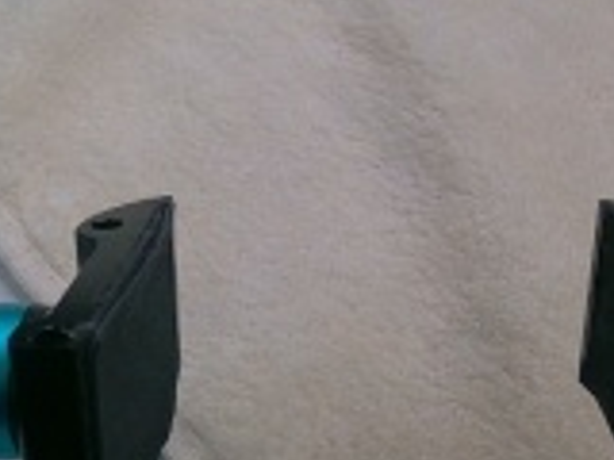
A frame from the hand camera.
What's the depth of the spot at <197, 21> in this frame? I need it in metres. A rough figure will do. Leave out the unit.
0.21
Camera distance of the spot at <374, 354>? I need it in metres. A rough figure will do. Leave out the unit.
0.16
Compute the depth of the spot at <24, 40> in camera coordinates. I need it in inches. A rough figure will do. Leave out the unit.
8
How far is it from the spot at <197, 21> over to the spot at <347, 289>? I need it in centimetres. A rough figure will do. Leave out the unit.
9
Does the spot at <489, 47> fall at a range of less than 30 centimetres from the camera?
Yes
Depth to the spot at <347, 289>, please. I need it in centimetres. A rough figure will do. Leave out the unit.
16
